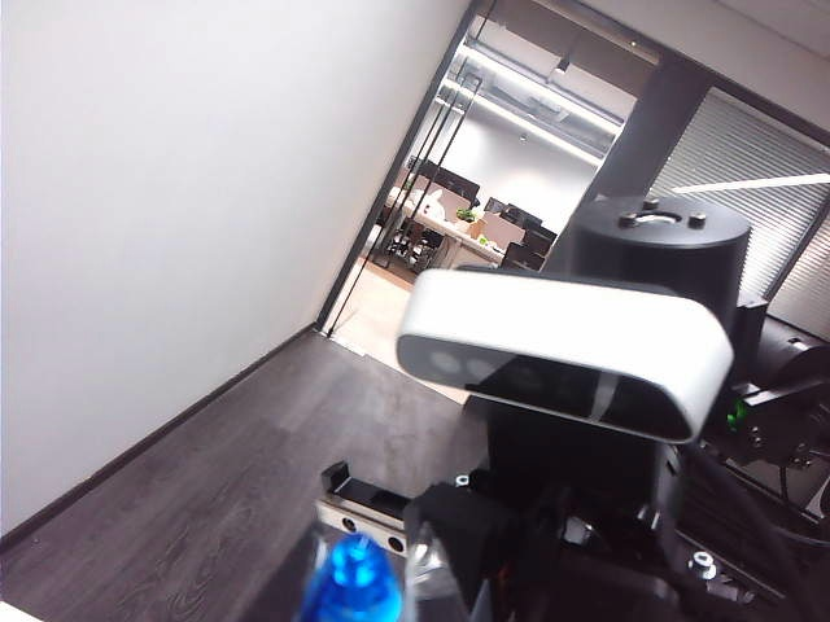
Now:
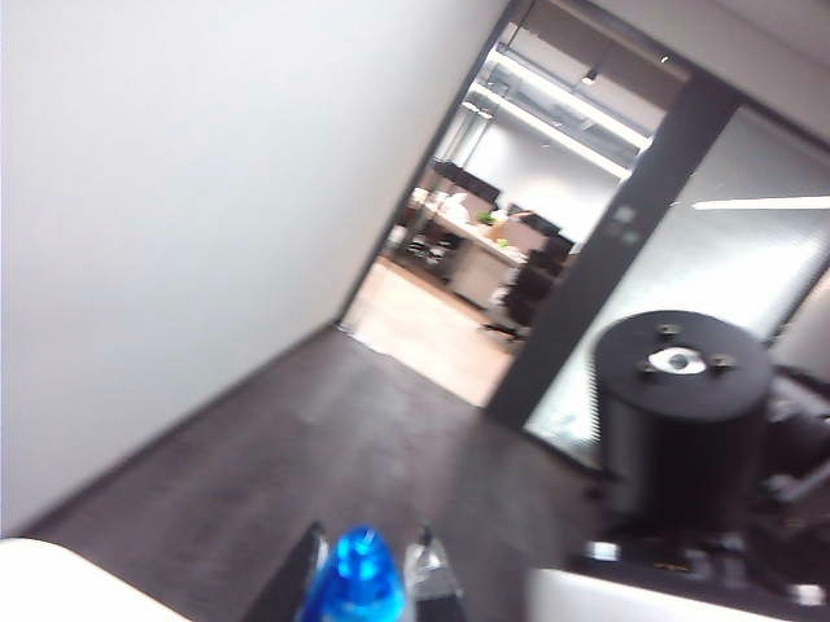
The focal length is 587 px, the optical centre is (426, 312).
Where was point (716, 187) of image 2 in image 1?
[692, 170]
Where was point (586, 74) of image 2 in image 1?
[558, 64]
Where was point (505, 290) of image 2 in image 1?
hidden
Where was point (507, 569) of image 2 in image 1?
hidden
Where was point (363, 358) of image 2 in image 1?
[344, 361]
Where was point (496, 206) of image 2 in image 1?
[475, 202]
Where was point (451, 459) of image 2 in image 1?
[437, 459]
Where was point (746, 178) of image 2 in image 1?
[721, 161]
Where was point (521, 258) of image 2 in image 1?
[503, 253]
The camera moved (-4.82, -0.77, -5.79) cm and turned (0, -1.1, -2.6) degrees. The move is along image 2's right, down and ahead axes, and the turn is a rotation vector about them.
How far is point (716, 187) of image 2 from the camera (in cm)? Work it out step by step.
In image 1: (692, 170)
Lens distortion: small
Corrected for the turn = (692, 170) rotated by (0, 1.1, 2.6) degrees = (712, 181)
Parallax in y = 181 - 187 = -6 px, too small to triangulate
Depth by eye ≈ 320.3 cm
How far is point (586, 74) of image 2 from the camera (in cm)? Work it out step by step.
In image 1: (558, 64)
Lens distortion: small
Corrected for the turn = (558, 64) rotated by (0, 1.1, 2.6) degrees = (581, 69)
Parallax in x = 581 - 586 = -5 px, too small to triangulate
Depth by eye ≈ 384.9 cm
